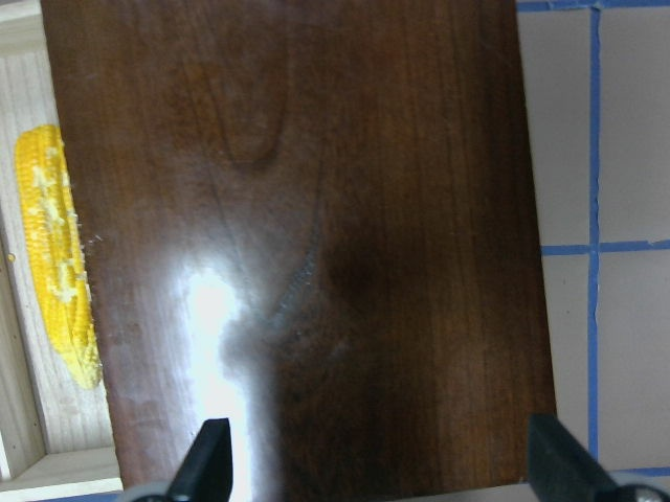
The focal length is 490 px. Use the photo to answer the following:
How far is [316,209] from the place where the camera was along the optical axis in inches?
10.76

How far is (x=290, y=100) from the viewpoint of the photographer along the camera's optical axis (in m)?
0.269

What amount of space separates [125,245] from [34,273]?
0.120 m

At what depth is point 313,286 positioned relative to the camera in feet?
0.908

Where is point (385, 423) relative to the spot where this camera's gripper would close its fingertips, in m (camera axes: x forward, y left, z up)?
(0.123, -0.015, -0.042)

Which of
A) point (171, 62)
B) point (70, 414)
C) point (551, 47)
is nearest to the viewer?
point (171, 62)

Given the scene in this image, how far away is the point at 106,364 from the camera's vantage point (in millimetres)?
278

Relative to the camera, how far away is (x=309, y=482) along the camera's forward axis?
28.5 cm

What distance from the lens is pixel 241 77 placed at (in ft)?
0.878

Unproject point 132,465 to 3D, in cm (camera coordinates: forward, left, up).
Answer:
(28.2, 12.0, -12.4)

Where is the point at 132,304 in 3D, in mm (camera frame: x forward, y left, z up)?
(276, 117, -30)

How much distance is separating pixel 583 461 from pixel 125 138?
0.260m

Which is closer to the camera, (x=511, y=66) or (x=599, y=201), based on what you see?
(x=511, y=66)

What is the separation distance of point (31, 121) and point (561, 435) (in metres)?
0.398

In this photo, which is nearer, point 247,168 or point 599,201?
point 247,168

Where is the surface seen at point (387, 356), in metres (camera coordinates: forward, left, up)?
(0.280, -0.029, -0.060)

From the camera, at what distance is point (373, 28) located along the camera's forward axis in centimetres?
26.7

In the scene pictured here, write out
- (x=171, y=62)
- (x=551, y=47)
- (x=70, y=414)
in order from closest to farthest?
(x=171, y=62)
(x=70, y=414)
(x=551, y=47)

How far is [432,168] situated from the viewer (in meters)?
0.272

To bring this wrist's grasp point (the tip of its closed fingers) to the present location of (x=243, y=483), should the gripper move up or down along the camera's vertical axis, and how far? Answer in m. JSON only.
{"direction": "down", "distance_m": 0.078}

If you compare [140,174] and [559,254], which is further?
[559,254]

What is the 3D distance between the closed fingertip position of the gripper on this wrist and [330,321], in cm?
12.1

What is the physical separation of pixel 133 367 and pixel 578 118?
1.478 feet

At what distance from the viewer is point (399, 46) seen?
10.53 inches

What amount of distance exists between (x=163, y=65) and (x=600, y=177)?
1.365ft

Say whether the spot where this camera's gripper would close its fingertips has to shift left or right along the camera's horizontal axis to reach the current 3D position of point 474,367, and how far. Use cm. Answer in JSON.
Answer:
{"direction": "right", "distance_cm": 6.7}

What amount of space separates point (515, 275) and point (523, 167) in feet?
0.200
